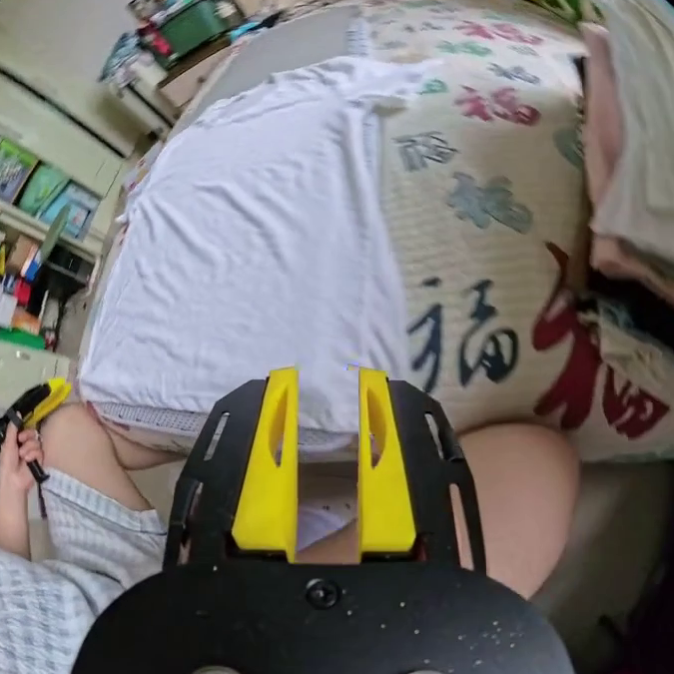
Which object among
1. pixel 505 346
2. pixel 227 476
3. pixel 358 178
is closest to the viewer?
pixel 227 476

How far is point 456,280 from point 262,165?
384 millimetres

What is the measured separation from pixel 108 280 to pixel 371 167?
0.61m

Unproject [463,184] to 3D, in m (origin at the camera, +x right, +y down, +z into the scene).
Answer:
(0.163, -0.203, 0.325)

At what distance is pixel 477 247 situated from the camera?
29.8 centimetres

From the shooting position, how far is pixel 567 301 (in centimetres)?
25.0

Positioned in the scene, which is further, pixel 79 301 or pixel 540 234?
pixel 79 301

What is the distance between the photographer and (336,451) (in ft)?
0.94

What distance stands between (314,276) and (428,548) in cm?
31.6

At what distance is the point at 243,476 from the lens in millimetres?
68

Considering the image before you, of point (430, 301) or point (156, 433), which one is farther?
point (156, 433)

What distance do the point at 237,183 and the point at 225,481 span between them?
518mm

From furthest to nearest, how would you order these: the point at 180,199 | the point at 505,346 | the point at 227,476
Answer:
the point at 180,199 > the point at 505,346 > the point at 227,476

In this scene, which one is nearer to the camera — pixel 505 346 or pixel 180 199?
pixel 505 346

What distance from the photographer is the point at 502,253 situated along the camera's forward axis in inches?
11.25

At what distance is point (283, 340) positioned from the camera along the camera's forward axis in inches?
12.66

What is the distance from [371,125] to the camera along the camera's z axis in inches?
16.18

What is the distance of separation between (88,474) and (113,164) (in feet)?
9.73

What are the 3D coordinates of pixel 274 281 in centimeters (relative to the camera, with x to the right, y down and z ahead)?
(-7.9, -7.2, 35.2)

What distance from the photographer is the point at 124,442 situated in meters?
0.54

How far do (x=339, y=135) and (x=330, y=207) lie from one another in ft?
0.57

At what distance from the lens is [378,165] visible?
381 millimetres

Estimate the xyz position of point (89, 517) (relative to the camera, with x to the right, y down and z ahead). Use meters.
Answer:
(-0.457, 0.309, 0.321)
